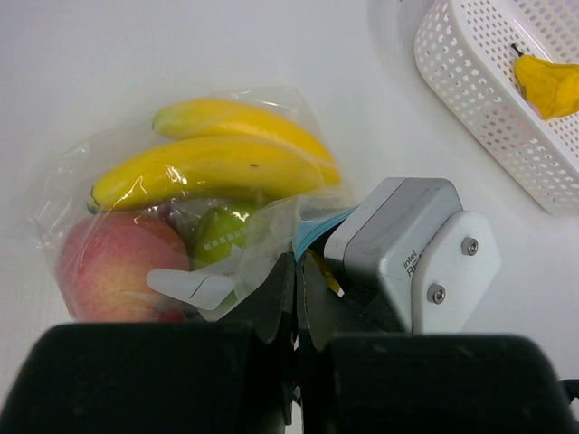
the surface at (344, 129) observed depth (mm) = 345
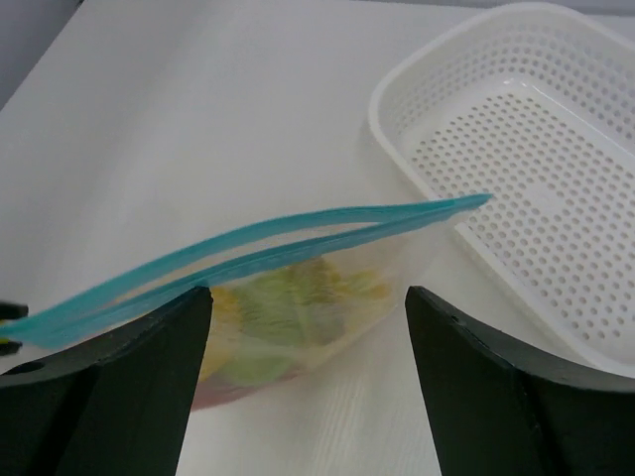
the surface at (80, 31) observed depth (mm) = 681
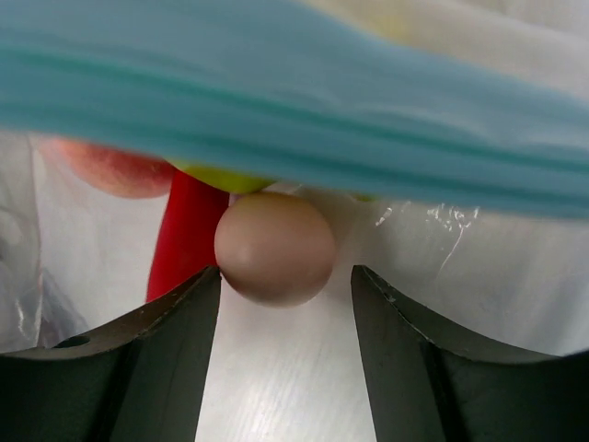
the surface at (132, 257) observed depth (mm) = 261
